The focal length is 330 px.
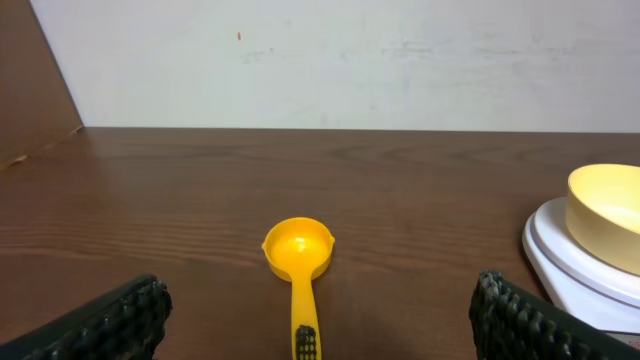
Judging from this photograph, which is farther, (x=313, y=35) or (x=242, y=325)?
(x=313, y=35)

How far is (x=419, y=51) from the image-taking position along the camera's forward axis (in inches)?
21.18

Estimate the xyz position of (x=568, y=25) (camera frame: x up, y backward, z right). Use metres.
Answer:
(0.243, -0.504, 0.384)

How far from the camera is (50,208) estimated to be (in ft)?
1.344

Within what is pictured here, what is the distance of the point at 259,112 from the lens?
61.4 centimetres

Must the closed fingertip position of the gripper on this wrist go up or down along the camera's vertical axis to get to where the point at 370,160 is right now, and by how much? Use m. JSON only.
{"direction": "up", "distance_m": 0.064}

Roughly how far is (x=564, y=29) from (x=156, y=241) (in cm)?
65.8

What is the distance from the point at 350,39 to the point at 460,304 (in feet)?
1.423

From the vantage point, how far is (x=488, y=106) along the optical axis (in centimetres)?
57.6

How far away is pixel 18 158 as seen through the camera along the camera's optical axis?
1.748 feet

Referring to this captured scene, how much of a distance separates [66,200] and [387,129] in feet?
1.672

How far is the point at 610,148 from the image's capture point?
1.701 feet

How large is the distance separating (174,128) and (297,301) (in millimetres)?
490

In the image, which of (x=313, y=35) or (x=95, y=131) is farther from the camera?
(x=95, y=131)

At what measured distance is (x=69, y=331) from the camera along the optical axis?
0.202 ft

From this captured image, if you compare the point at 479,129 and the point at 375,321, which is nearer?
the point at 375,321

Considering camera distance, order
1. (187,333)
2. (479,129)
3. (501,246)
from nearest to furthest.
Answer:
(187,333)
(501,246)
(479,129)

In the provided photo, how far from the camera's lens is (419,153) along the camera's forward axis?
1.699 feet

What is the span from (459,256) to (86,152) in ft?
1.964

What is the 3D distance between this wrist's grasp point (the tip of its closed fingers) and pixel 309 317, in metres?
0.176

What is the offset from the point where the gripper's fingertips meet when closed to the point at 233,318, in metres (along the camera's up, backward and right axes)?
(-0.082, -0.174, -0.074)

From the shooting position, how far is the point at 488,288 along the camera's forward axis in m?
0.092

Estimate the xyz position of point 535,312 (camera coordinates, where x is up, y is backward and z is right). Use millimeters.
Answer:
(-30, -73, 48)

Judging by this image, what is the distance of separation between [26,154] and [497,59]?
2.647 feet

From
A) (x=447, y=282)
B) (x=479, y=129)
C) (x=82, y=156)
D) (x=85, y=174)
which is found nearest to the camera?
(x=447, y=282)

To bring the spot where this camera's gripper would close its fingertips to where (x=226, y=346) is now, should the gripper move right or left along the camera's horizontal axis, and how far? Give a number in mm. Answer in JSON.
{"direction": "left", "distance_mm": 74}

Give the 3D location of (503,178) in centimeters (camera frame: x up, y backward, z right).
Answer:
(0.3, -44.8, 25.0)
